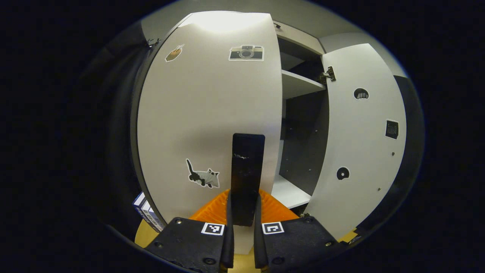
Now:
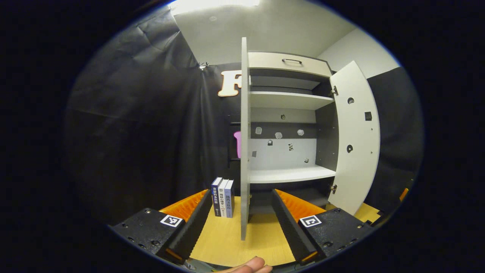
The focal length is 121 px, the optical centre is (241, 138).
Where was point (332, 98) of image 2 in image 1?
[322, 83]
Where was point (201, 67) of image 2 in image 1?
[149, 44]
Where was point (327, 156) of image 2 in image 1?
[300, 169]
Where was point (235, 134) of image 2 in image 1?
hidden
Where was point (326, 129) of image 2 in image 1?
[300, 130]
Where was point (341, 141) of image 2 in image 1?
[329, 157]
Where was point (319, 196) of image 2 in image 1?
hidden
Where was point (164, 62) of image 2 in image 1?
out of view
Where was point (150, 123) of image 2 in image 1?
out of view
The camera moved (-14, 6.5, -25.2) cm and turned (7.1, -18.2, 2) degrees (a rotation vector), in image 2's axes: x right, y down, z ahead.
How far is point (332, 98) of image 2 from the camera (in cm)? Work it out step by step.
Same point in image 1: (322, 83)
Lens distortion: too large to triangulate
Depth: about 47.5 cm
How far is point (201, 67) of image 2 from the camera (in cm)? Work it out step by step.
Same point in image 1: (149, 44)
Lens distortion: too large to triangulate
Depth: about 88.5 cm
